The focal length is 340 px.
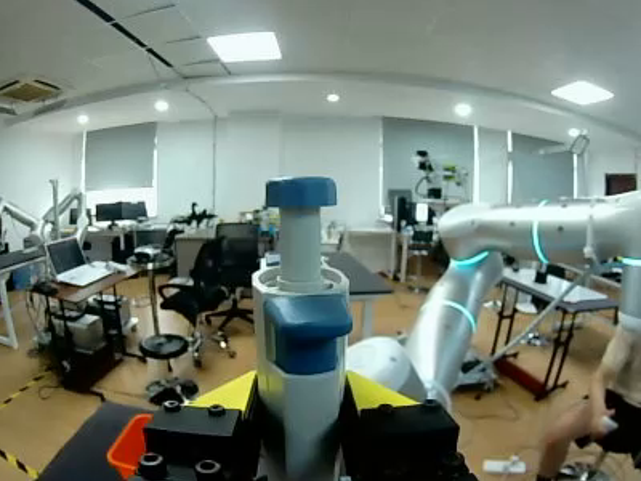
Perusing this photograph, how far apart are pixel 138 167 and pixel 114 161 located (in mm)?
515

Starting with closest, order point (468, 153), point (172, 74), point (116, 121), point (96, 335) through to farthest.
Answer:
point (96, 335), point (172, 74), point (116, 121), point (468, 153)

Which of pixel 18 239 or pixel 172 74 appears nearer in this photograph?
pixel 172 74

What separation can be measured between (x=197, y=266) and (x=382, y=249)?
127.98 inches

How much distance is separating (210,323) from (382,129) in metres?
3.84

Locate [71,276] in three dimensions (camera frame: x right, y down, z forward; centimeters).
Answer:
(-159.6, 22.6, 175.6)

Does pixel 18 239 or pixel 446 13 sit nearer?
pixel 446 13

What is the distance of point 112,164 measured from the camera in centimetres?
493.1

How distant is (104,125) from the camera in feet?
15.06

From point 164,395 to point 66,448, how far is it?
1.52 m

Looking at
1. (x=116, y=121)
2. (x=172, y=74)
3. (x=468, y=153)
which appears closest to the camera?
(x=172, y=74)

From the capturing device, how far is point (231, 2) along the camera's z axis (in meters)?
1.90

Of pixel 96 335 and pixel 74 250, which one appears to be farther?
pixel 96 335

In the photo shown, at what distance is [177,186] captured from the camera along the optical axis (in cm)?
506.5

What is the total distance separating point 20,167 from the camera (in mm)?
3554

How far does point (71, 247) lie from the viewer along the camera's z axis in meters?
1.90

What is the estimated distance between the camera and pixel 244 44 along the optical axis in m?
2.56

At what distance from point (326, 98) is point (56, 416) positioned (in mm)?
4413

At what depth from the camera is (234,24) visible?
7.404ft

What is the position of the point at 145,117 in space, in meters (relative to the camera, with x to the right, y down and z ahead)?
(-2.675, -1.919, 4.512)

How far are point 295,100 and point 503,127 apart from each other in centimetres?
348.5

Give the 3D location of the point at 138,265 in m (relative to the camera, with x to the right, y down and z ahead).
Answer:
(-1.327, 0.179, 2.238)

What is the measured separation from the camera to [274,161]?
16.359 feet
